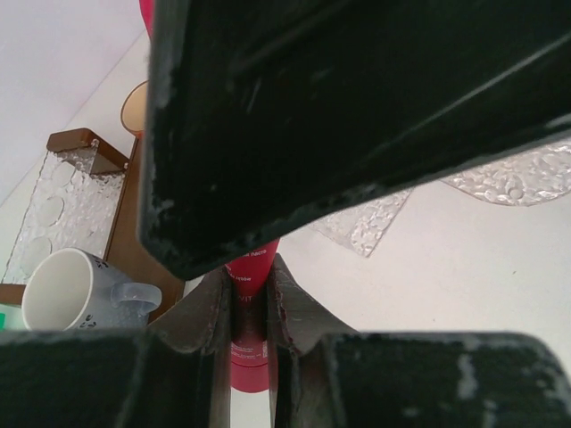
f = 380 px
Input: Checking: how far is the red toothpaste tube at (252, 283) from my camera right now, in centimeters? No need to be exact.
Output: 11 cm
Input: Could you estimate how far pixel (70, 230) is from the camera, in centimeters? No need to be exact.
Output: 37 cm
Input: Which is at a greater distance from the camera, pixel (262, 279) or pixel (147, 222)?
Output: Pixel (262, 279)
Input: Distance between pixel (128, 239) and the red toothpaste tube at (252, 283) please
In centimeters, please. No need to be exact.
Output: 32 cm
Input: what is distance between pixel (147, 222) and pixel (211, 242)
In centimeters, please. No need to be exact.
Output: 1 cm
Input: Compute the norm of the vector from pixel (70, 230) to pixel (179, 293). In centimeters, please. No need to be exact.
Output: 13 cm
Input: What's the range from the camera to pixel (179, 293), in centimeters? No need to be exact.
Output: 34 cm
